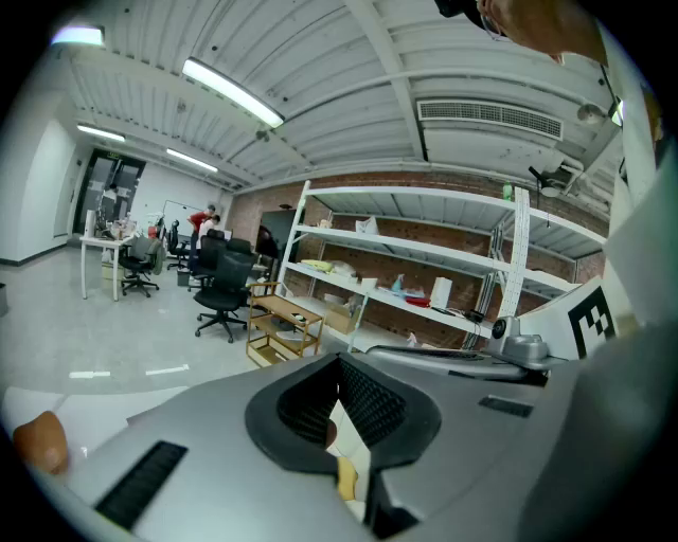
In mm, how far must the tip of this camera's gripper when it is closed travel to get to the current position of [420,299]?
1040

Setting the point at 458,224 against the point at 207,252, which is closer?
the point at 458,224

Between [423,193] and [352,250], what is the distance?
109.2 centimetres

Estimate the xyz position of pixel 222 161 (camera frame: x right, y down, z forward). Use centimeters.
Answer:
(-254.4, -245.0, 268.5)

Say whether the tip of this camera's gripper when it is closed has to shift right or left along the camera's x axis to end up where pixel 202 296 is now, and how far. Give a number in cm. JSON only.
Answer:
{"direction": "left", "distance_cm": 140.6}

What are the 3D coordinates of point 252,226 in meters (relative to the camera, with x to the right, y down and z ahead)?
(-1.918, -1.030, 3.301)

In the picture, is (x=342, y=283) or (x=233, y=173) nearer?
(x=342, y=283)

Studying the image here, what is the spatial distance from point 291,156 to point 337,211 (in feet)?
4.47

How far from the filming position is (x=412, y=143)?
1.34 meters

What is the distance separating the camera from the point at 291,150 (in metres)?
2.21

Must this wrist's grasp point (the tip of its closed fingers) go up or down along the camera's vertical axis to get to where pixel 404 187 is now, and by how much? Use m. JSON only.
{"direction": "up", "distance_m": 0.672}

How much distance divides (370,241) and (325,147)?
6.155ft

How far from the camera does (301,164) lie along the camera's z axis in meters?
2.46

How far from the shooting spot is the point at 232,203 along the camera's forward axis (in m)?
4.25

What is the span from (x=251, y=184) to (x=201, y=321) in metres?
3.59

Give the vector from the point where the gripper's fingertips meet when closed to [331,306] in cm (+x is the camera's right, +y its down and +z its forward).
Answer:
(-6.3, 23.2, 117.5)

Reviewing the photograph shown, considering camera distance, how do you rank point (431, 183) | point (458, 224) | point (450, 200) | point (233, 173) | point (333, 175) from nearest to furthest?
1. point (450, 200)
2. point (458, 224)
3. point (431, 183)
4. point (333, 175)
5. point (233, 173)

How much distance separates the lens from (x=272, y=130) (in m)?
1.81

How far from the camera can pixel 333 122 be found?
1.52m

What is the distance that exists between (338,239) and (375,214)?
1.776ft

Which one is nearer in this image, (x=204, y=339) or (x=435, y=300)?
(x=435, y=300)

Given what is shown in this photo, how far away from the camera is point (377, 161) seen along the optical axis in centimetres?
177.8

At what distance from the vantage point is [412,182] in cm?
163.3

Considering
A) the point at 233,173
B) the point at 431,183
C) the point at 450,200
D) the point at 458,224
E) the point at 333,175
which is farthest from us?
the point at 233,173

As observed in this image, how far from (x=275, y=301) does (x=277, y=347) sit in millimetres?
562

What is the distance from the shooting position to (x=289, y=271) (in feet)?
8.13

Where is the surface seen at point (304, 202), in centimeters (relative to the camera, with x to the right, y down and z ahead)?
(-36.1, -75.1, 164.8)
